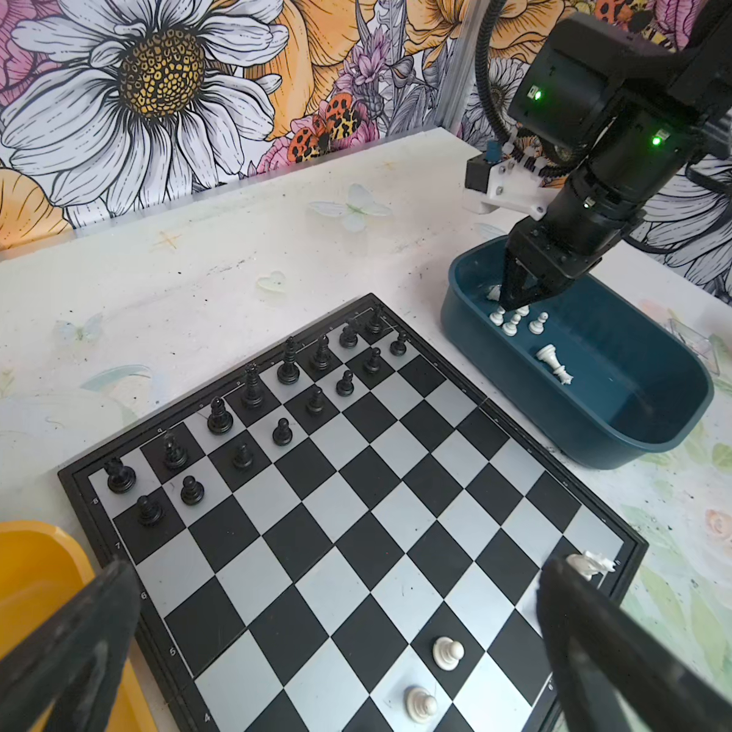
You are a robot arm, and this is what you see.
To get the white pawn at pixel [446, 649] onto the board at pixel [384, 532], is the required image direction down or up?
Up.
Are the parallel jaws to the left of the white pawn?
Yes.
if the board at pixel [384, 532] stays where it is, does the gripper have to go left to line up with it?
No.
